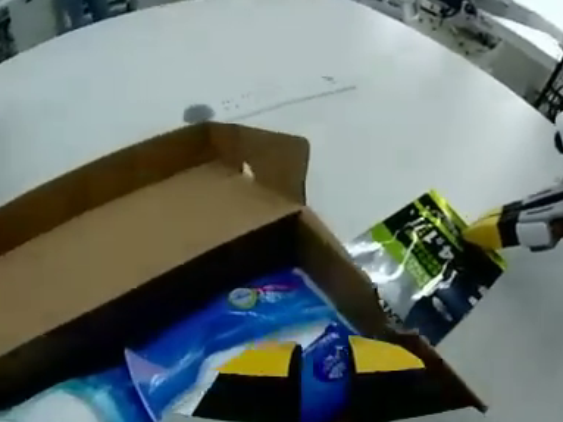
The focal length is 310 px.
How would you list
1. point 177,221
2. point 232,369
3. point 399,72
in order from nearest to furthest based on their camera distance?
point 232,369 → point 177,221 → point 399,72

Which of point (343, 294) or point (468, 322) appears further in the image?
point (468, 322)

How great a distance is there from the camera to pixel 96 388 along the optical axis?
13.0 centimetres

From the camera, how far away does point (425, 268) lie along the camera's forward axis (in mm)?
254

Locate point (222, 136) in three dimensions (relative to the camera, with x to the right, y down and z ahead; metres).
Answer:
(-0.052, -0.065, 0.263)

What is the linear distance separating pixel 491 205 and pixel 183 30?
2.102 feet

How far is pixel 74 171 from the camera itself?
8.93 inches

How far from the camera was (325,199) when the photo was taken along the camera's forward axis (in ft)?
0.982

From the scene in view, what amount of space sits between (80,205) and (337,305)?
0.232m

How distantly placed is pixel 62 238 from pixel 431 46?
32.90 inches

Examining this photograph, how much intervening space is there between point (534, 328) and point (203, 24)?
2.508 ft

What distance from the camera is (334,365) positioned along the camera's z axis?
0.493 feet

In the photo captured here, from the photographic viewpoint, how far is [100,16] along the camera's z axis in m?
1.756

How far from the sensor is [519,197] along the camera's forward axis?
33.0 centimetres

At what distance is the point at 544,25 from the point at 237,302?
4.958 metres

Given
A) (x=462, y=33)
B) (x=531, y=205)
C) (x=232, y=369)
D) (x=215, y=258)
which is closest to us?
(x=232, y=369)

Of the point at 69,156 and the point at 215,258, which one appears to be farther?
the point at 69,156

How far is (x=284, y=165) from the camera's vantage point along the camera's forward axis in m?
0.190

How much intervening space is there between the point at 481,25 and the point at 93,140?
460.4 centimetres

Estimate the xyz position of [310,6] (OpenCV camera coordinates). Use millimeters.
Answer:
(67, -561, 723)

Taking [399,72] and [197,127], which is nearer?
[197,127]

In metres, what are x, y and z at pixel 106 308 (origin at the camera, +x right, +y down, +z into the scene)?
(-0.089, 0.048, 0.134)

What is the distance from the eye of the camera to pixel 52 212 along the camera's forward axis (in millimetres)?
224
